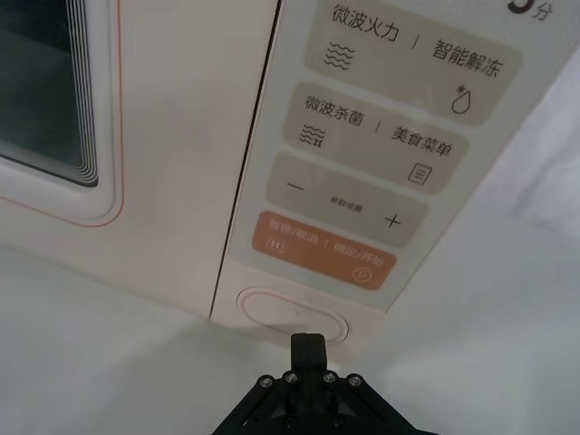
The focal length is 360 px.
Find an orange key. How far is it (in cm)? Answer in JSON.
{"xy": [316, 253], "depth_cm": 15.0}
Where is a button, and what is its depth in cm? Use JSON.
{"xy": [292, 313], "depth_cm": 17.6}
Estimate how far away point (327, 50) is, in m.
0.105
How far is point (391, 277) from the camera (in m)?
0.150
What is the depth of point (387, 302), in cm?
15.8
